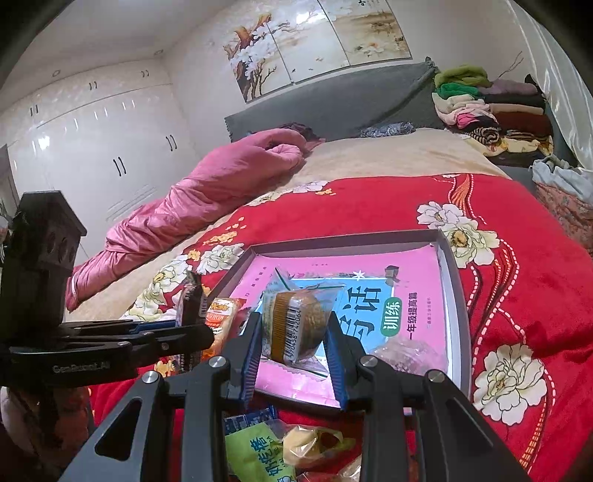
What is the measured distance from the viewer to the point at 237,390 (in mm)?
67

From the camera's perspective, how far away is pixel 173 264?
0.46m

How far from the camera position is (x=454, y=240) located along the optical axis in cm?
25.6

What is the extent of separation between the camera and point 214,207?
0.77m

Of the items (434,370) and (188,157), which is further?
(188,157)

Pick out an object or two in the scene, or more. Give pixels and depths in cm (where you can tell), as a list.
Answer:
- small wrapped brown cake (297, 326): 9.7 cm
- clear-wrapped candy (402, 352)

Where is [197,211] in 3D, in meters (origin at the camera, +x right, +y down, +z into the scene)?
(-0.336, -0.166, 0.734)

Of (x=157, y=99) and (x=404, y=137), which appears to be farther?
(x=157, y=99)

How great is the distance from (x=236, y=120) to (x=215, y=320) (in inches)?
98.26

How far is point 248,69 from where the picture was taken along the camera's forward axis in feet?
5.90

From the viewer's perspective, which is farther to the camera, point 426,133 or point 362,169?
point 426,133

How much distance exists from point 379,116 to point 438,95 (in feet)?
1.84

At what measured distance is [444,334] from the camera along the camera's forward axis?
0.17 metres

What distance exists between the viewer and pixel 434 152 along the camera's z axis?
2.259ft

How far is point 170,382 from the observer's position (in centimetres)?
6.8

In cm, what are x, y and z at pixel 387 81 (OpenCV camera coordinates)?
(78.0, -148.4, 133.8)

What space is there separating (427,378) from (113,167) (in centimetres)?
273.1

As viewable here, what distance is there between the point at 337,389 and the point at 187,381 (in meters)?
0.06
